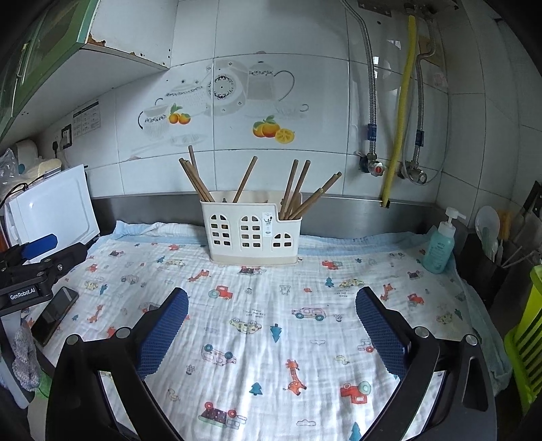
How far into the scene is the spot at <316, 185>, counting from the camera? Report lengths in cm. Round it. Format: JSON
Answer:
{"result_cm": 51}
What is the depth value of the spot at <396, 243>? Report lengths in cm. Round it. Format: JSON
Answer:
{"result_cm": 51}
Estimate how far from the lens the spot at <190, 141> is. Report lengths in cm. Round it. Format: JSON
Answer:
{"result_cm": 47}
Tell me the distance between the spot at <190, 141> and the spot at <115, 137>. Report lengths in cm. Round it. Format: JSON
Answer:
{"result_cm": 28}
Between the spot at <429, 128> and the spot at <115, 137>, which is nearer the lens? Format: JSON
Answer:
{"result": "spot at <429, 128>"}
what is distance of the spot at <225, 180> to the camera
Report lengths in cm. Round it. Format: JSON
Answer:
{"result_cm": 52}
